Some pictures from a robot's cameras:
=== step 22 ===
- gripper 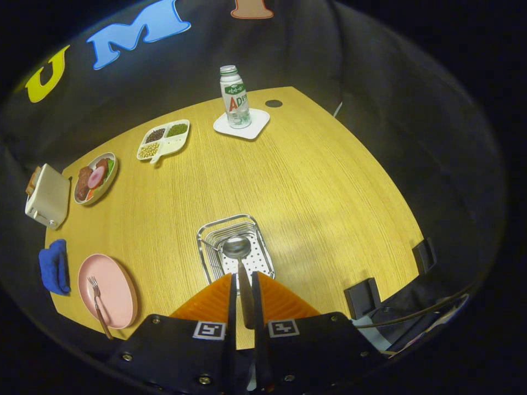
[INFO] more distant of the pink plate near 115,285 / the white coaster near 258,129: white coaster
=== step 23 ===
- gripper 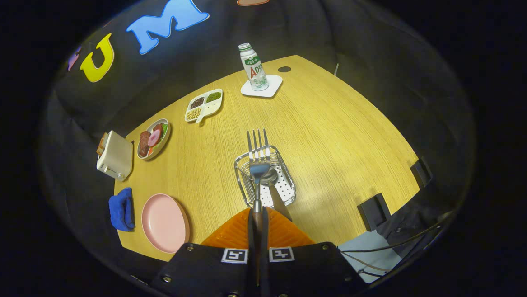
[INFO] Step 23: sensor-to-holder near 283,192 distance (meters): 0.28
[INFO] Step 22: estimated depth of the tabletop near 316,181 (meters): 0.34
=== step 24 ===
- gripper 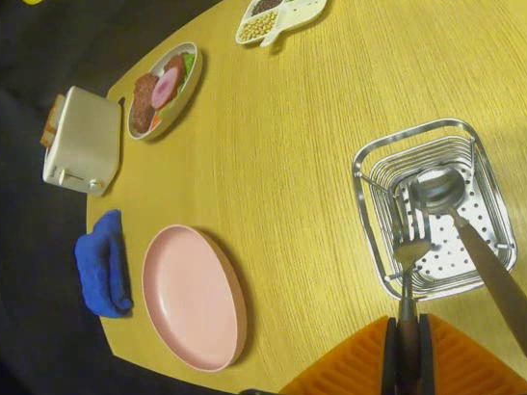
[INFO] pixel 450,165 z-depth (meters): 0.21
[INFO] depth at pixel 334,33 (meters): 0.35
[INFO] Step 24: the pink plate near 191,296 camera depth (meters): 0.40
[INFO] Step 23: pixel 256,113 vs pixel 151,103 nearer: pixel 256,113
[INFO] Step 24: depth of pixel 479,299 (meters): 0.19
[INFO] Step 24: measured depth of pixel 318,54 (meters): 0.36
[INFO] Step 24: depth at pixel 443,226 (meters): 0.22
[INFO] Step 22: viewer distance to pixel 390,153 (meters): 0.48
